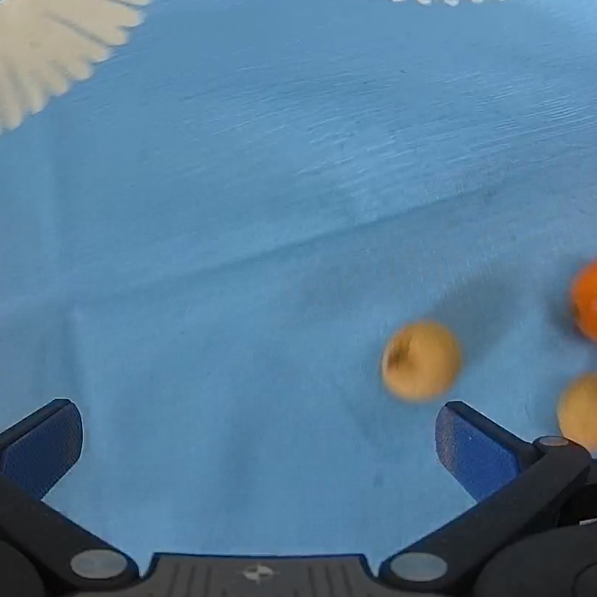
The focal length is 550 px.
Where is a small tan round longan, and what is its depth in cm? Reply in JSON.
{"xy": [422, 358], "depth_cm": 16.9}
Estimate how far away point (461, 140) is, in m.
0.221
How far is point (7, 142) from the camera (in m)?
0.250
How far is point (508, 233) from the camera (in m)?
0.202
